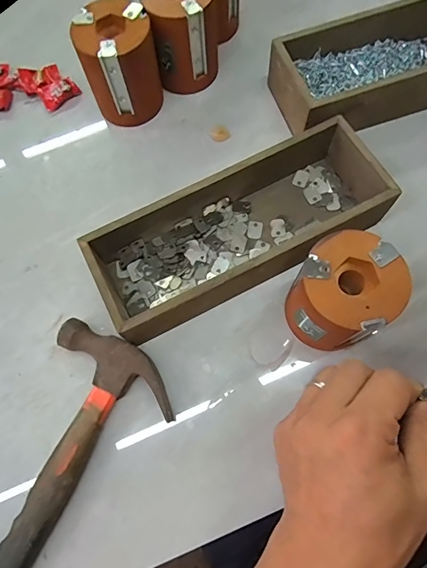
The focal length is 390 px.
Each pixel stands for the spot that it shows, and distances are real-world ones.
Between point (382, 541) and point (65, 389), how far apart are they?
0.976 feet

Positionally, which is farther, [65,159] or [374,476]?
[65,159]

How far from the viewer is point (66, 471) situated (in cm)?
33.4

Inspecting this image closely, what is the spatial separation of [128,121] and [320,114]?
0.217 metres

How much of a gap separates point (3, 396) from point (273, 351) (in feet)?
0.859

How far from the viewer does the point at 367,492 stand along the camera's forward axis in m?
0.189

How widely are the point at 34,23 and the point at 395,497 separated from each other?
0.648 meters

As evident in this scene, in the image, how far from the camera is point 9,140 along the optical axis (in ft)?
1.547

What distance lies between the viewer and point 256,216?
1.366ft

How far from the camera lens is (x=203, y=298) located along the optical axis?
13.35 inches

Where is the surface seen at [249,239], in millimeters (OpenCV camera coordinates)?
(37, -46, 407)

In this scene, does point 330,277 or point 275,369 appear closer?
point 330,277

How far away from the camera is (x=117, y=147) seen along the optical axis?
0.464m

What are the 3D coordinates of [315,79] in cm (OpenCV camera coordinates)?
(11.7, -23.5, 45.2)

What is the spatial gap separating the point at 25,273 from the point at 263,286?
0.251 m

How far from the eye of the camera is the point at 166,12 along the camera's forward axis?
0.387 metres

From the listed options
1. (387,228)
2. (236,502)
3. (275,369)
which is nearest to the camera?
(236,502)

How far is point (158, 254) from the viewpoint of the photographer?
39.5cm

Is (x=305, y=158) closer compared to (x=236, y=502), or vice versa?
(x=236, y=502)

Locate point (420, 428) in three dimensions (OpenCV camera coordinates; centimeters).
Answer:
(11.8, 8.3, 22.5)

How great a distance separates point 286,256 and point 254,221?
8.6 centimetres

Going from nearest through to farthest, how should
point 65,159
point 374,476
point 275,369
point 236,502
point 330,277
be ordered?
1. point 374,476
2. point 330,277
3. point 236,502
4. point 275,369
5. point 65,159

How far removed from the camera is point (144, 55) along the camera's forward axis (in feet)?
1.311
